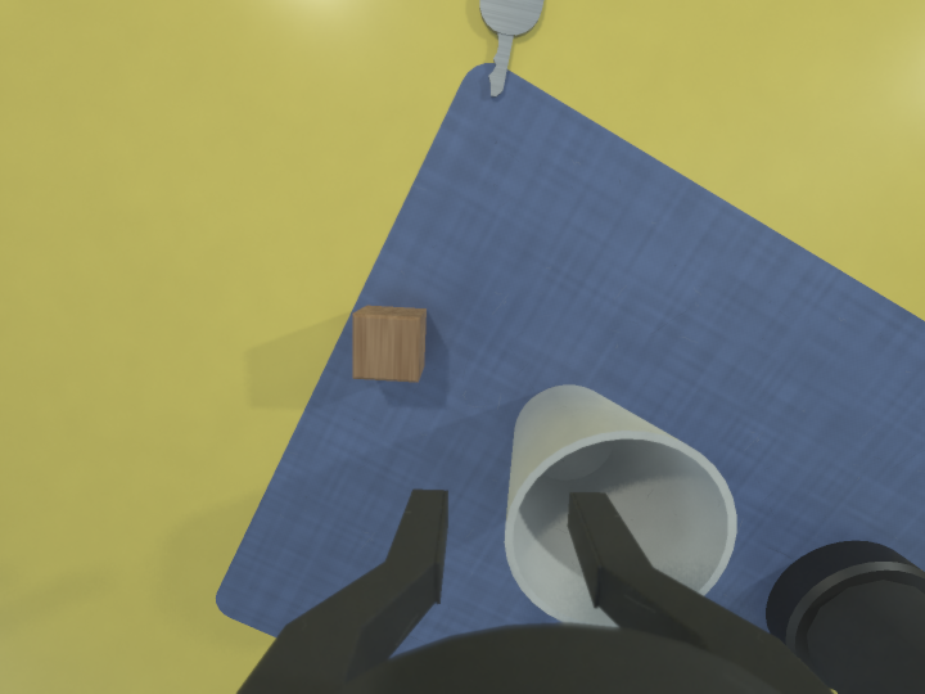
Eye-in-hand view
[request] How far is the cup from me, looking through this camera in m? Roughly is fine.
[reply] About 0.20 m.
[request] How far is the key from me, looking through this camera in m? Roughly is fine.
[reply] About 0.19 m.
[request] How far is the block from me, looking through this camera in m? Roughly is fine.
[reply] About 0.19 m.
